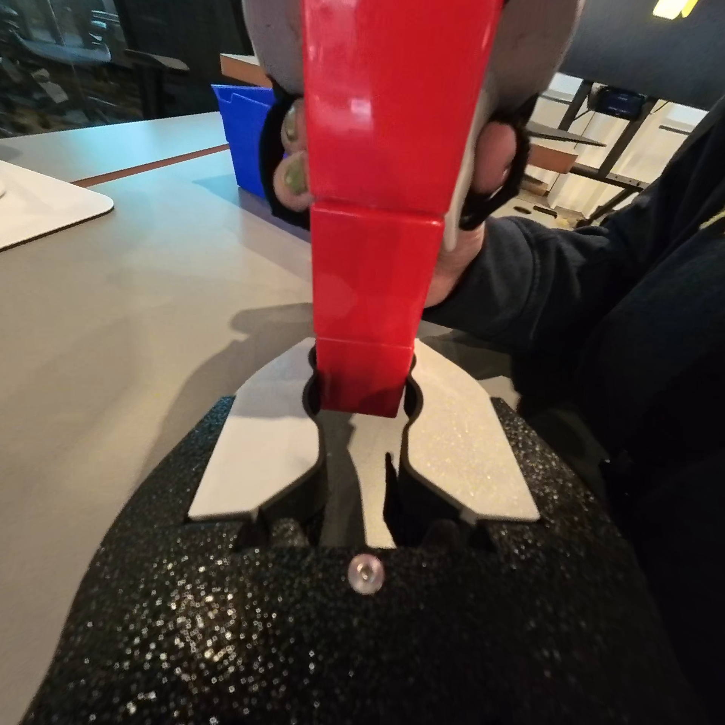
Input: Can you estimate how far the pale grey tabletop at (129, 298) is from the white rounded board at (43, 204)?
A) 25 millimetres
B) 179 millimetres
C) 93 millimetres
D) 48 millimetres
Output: B) 179 millimetres
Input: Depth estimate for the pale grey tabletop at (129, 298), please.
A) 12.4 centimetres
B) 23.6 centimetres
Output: B) 23.6 centimetres
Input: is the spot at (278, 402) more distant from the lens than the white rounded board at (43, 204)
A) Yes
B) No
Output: B) No
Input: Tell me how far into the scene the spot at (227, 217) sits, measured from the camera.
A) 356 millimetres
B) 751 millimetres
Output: A) 356 millimetres
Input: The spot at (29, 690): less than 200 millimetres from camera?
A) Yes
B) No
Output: A) Yes
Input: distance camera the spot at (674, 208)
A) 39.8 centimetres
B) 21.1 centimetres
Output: B) 21.1 centimetres
